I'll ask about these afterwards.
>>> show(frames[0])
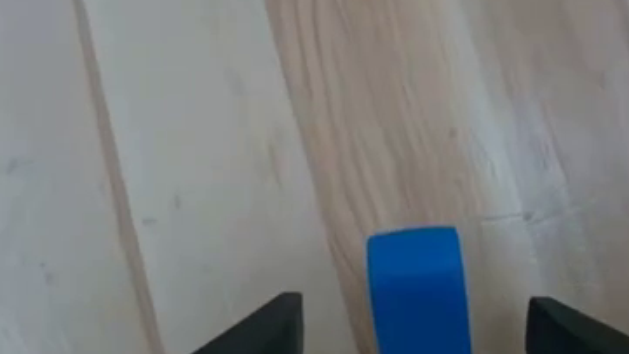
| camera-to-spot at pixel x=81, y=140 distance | 0.143 meters |
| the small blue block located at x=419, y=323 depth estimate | 0.102 meters |
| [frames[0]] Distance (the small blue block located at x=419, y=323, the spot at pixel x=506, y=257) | 0.030 meters |
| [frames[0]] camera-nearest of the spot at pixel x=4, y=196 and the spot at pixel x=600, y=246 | The spot at pixel x=600, y=246 |
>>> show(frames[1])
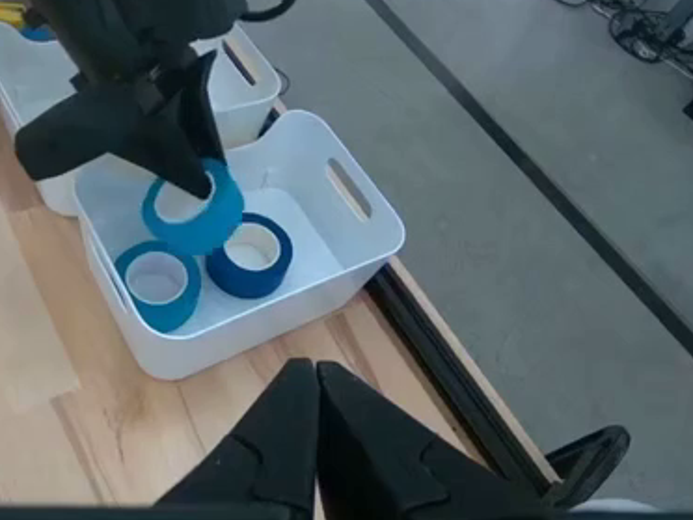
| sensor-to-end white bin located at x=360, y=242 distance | 0.460 meters |
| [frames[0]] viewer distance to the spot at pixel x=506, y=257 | 0.120 meters |
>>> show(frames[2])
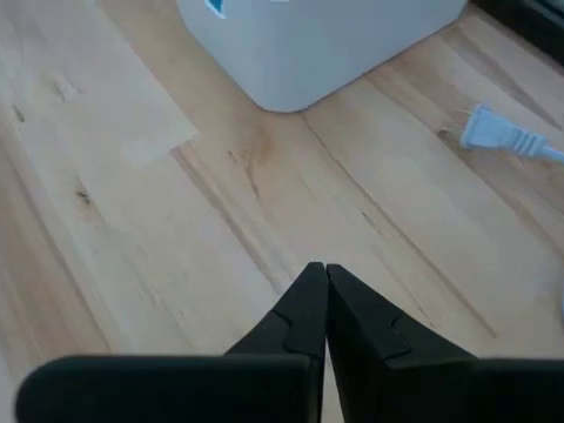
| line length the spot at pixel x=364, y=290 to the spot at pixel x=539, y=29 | 0.269 meters |
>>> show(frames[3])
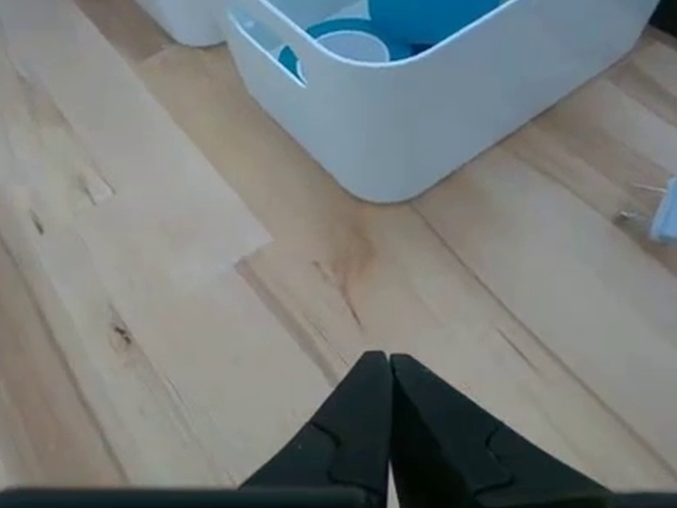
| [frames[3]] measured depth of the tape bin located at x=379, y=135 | 0.207 meters |
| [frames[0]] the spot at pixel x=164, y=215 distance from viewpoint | 0.136 meters |
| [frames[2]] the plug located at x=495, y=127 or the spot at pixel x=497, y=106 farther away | The spot at pixel x=497, y=106 |
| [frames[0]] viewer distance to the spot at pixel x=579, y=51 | 0.123 meters |
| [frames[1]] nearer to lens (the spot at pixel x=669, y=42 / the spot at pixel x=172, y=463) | The spot at pixel x=172, y=463 |
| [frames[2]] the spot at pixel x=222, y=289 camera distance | 0.187 meters |
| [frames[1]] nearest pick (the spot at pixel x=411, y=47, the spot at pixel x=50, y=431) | The spot at pixel x=50, y=431 |
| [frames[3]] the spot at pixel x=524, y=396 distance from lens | 0.196 meters |
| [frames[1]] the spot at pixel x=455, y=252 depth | 1.720 meters |
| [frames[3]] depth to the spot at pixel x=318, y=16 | 0.308 meters |
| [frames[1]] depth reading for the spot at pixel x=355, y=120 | 1.922 meters |
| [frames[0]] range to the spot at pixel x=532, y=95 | 0.124 meters |
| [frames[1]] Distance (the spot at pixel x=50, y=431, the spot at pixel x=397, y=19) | 2.261 meters |
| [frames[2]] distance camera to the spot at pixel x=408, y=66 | 0.252 meters |
